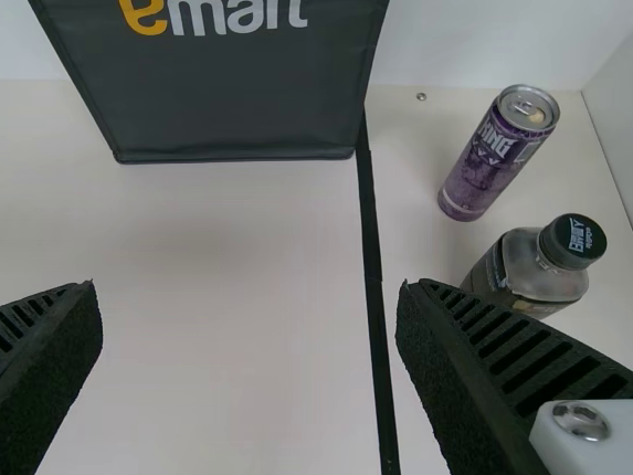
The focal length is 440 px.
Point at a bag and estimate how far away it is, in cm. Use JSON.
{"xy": [182, 80], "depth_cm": 41.5}
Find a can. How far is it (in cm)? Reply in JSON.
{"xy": [520, 118], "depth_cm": 37.6}
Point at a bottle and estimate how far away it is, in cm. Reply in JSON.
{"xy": [534, 273], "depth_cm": 33.3}
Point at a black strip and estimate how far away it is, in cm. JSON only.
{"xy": [369, 215], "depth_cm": 50.4}
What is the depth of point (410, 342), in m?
0.11
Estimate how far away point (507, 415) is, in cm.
6.8
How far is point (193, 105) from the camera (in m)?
0.45
